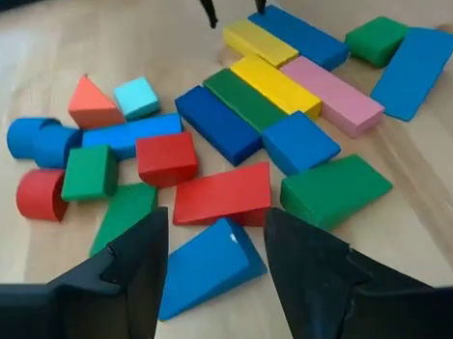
direction to move the short blue block located at x=216, y=262 to reach the long green block located at x=325, y=193, left or right: right
Pushing the yellow block located at x=248, y=38 to the short blue block located at x=216, y=262 moves it, in depth from the camera, closer
Vertical direction in the photo, the long green block located at x=325, y=193 to the short blue block located at x=216, y=262: down.
Which way the long green block located at x=325, y=193 moves to reach the yellow block located at x=248, y=38, left or right in the image: left.
